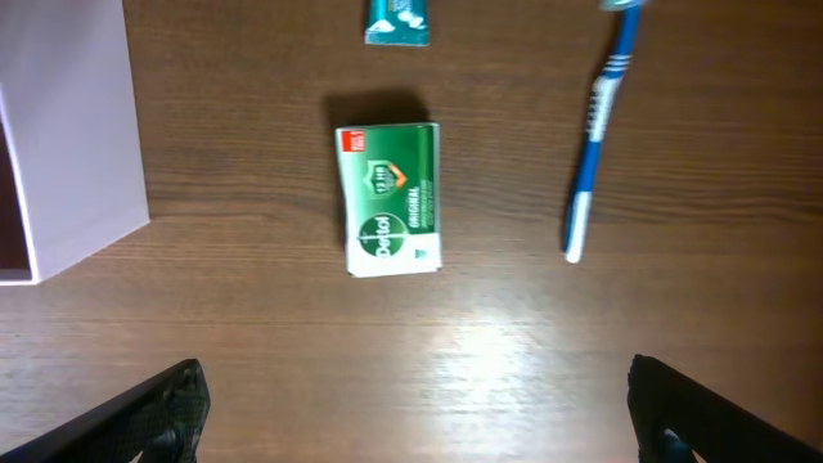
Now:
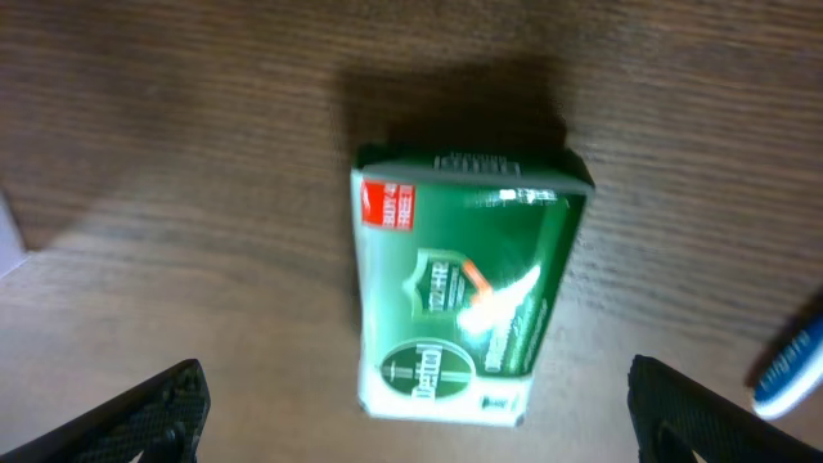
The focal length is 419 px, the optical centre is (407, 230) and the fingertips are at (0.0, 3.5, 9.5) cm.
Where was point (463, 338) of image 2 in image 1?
[397, 210]
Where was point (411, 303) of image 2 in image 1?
[369, 191]
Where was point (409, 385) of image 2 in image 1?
[374, 248]
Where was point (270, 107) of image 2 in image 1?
[293, 117]
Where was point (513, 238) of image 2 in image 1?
[409, 150]
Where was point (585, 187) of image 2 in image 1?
[434, 123]
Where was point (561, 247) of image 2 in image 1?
[430, 151]
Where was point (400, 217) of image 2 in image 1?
[358, 146]
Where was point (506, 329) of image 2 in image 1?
[416, 201]
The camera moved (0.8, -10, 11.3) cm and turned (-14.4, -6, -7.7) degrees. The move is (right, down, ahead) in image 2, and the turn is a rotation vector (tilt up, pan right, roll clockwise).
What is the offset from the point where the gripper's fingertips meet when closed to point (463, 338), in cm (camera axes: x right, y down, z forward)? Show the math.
Same point in image 1: (397, 210)
Lens distortion: small
Without the rotation = (397, 210) rotated by (14.4, 6, 7.7) degrees = (452, 103)
Disparity in y = 103 - 338 = -235 px
Pixels from centre = 103 - 230 = -127 px
Depth = (focal length * move down - pixels from centre * move ahead) / disparity = (419 * (-10) - (-127) * 11.3) / (-235) = (-4190 - (-1435.1)) / (-235) = -2754.9 / (-235) = 11.7 cm
Right of the camera = (x - centre x) * depth / focal length = (463 - 407) * 11.7 / 419 = 1.6 cm
Down from the camera = (y - centre y) * depth / focal length = (338 - 230) * 11.7 / 419 = 3.0 cm
From the fingertips = (right, down, depth) - fingertips = (1.6, 3.0, 11.7) - (0.0, 3.5, 9.5) = (1.6, -0.5, 2.2) cm
Between the fingers? no
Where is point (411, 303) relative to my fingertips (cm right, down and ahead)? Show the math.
Same point in image 1: (369, 191)
Lens distortion: small
Without the rotation = (369, 191) rotated by (14.4, 6, 7.7) degrees = (425, 78)
Disparity in y = 78 - 303 = -225 px
Pixels from centre = 78 - 230 = -152 px
Depth = (focal length * move down - pixels from centre * move ahead) / disparity = (419 * (-10) - (-152) * 11.3) / (-225) = (-4190 - (-1717.6)) / (-225) = -2472.4 / (-225) = 11.0 cm
Right of the camera = (x - centre x) * depth / focal length = (411 - 407) * 11.0 / 419 = 0.1 cm
Down from the camera = (y - centre y) * depth / focal length = (303 - 230) * 11.0 / 419 = 1.9 cm
From the fingertips = (right, down, depth) - fingertips = (0.1, 1.9, 11.0) - (0.0, 3.5, 9.5) = (0.1, -1.6, 1.5) cm
Between the fingers? no
